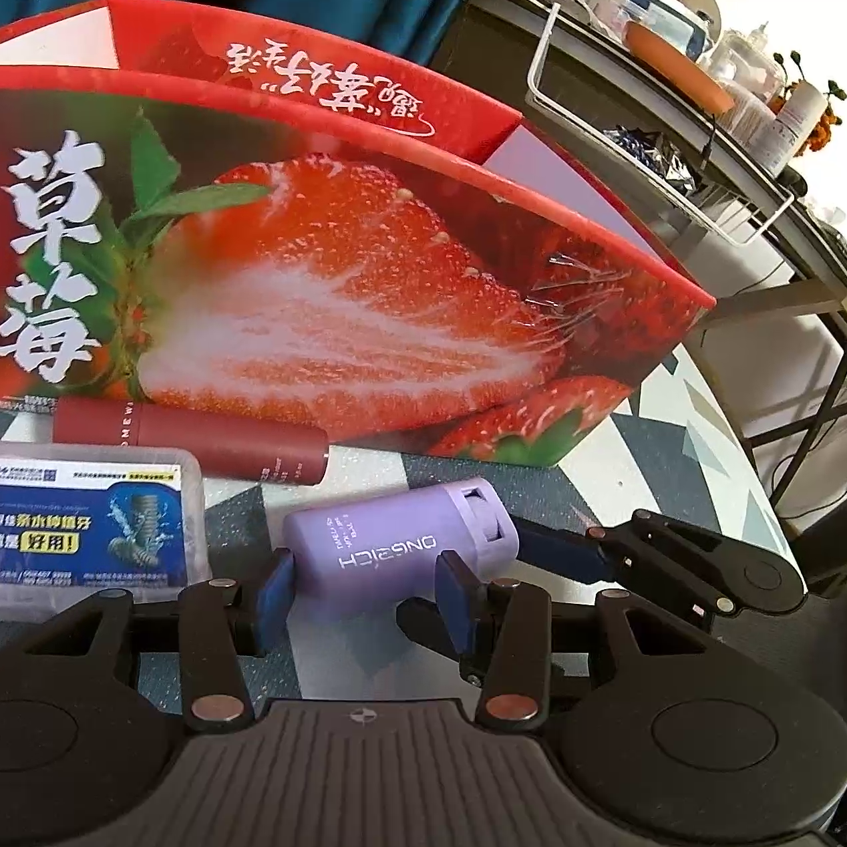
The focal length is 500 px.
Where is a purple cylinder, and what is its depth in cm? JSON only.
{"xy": [399, 552], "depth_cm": 16.5}
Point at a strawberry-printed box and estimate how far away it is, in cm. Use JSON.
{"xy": [307, 291], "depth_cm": 14.3}
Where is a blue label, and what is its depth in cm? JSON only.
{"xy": [82, 526], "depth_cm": 12.5}
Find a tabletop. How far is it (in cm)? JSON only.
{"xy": [673, 445], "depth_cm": 34.9}
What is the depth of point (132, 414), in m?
0.157
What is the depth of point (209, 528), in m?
0.171
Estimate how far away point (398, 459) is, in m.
0.223
